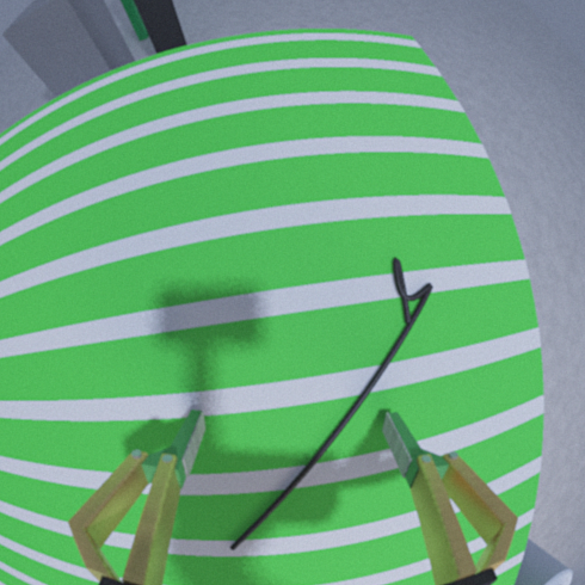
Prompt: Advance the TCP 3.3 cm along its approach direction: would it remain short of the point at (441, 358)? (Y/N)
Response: N

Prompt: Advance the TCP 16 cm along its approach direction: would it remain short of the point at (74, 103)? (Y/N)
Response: N

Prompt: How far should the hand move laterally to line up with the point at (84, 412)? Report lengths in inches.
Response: 5.6 in left

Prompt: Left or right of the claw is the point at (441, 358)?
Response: right

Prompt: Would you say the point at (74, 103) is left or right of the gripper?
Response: left

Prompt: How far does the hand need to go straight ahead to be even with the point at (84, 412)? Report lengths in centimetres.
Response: 0.6 cm

